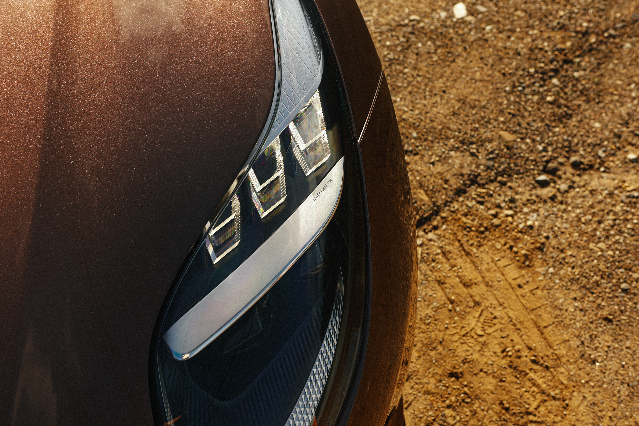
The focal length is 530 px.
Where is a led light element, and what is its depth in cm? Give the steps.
Position in the image: (255, 270)
Edges: (173, 356), (342, 157)
Span in pixels = sqrt((342 - 173)^2 + (356 - 157)^2) = 261 px
Real span: about 25.0 cm
Distance = focal length * real span / span in pixels = 530 * 25.0 / 261 = 50.8 cm
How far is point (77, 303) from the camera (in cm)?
49.0
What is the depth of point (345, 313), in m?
0.54
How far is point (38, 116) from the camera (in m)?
0.54
